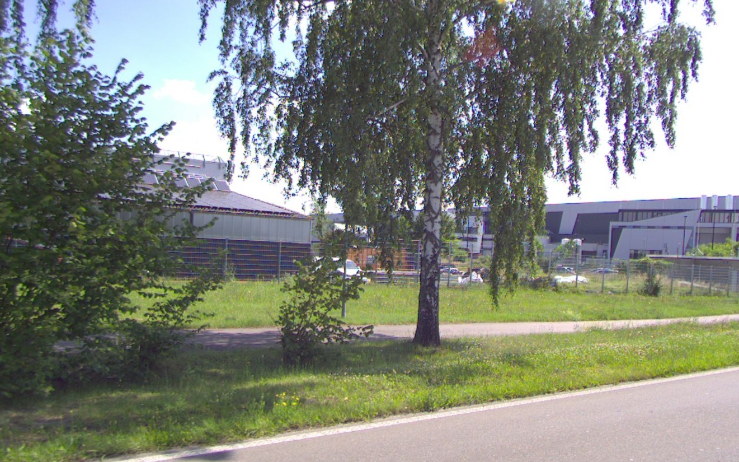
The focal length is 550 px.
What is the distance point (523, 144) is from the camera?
10.9 m

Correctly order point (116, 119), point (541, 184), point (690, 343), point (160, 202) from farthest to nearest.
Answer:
point (541, 184), point (690, 343), point (160, 202), point (116, 119)

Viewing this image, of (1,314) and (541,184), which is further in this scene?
(541,184)

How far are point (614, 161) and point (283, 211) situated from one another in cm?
2034

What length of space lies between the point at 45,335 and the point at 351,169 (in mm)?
5946

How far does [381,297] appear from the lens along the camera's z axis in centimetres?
2006

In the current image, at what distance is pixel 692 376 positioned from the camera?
328 inches

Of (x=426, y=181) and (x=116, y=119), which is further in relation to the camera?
(x=426, y=181)

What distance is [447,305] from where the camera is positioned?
68.8 feet

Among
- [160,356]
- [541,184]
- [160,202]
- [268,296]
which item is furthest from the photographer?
[268,296]

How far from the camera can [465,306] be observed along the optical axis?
21.3 metres

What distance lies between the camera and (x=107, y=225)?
19.9ft

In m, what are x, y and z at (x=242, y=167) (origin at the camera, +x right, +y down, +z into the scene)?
(-2.66, -1.26, 11.47)

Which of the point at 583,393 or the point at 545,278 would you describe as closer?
the point at 583,393

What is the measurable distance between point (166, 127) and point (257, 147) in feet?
16.5

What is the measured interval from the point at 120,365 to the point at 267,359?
247 centimetres

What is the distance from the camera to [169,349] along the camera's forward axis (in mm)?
7791

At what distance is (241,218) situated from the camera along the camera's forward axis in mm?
27980

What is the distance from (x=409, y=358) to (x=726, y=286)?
44661 mm

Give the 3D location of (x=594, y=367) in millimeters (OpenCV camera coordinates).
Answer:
(3280, 1924, 8187)

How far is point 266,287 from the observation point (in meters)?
21.1

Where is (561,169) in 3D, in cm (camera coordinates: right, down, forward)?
(384, -116, 1149)

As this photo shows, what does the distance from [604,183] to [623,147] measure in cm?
91
